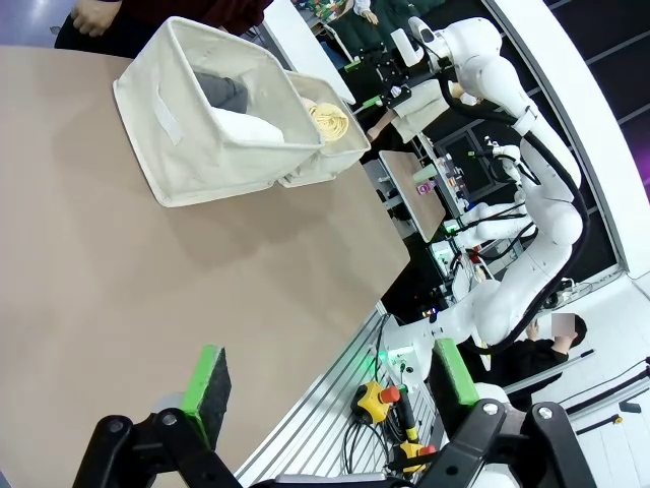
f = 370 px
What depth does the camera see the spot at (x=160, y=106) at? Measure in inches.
15.5 inches

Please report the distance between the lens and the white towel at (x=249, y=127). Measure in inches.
21.4 inches

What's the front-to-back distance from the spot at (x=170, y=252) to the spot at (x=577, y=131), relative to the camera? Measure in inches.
113.2 inches

